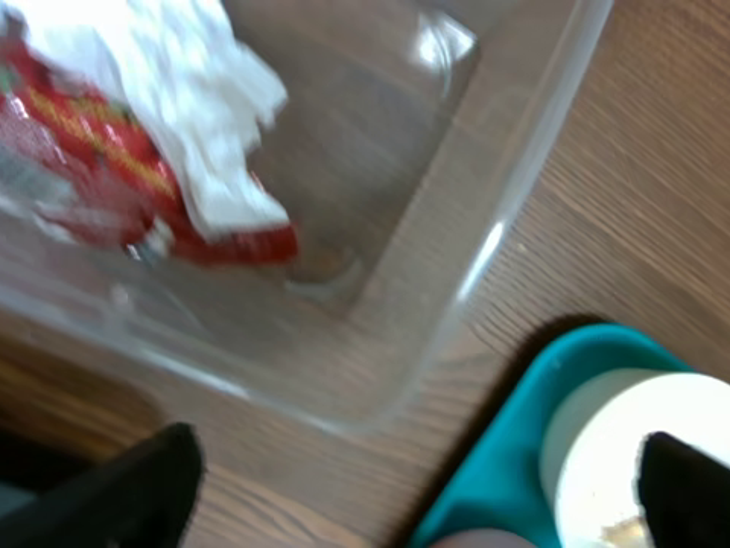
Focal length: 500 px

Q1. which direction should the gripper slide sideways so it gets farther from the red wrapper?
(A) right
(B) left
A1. A

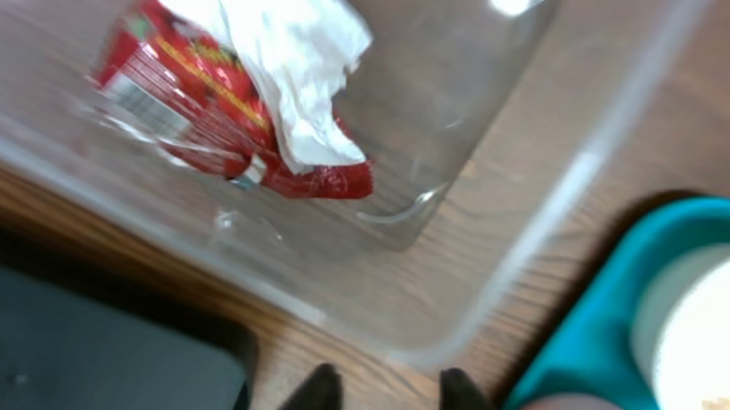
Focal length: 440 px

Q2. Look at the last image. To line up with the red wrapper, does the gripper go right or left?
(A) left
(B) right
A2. A

